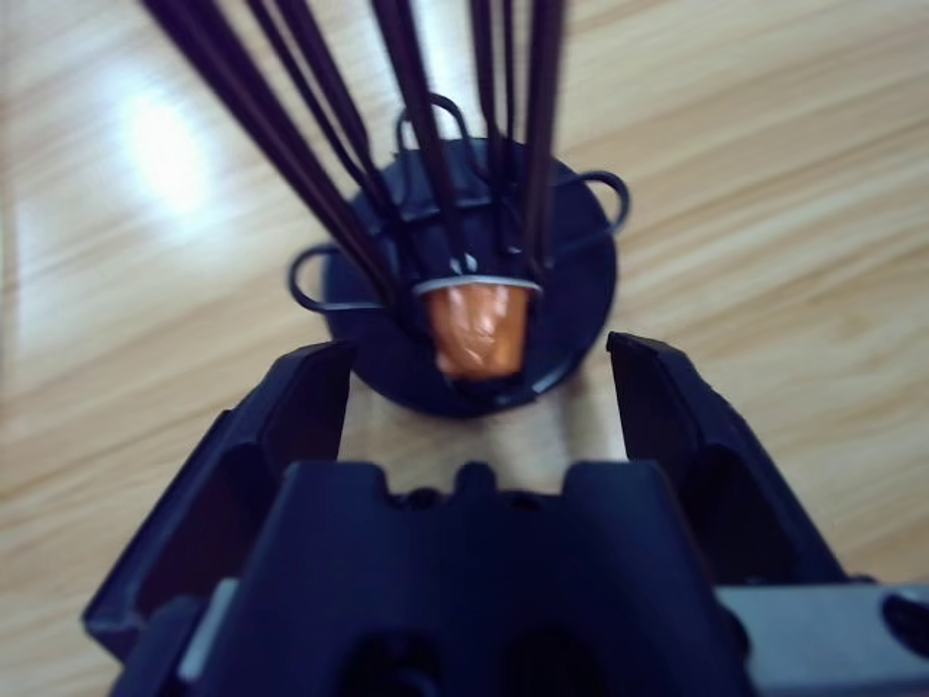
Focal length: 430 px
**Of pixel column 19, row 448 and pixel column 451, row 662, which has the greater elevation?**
pixel column 451, row 662

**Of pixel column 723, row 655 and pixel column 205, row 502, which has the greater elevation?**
pixel column 723, row 655

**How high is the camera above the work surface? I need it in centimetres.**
15.6

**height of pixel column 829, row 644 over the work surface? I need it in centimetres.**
10.3

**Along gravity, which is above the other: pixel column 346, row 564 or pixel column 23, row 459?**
pixel column 346, row 564

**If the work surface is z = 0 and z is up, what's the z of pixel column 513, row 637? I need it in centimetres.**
10.7

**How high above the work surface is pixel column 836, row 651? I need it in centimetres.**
10.3

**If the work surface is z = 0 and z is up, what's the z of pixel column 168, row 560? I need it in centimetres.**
9.1

